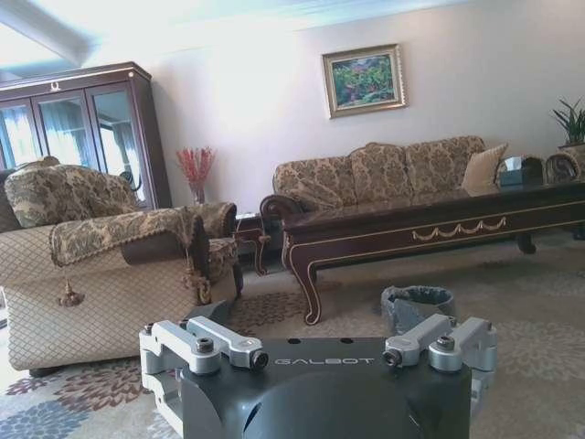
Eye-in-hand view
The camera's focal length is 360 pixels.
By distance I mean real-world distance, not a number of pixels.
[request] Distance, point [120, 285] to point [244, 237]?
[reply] ~4.9 ft.
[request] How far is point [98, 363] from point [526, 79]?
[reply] ~14.4 ft.
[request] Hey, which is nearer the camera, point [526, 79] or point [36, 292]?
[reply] Point [36, 292].
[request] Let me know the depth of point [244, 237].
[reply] ~9.8 ft.
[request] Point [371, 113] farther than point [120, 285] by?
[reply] ~7.1 ft.
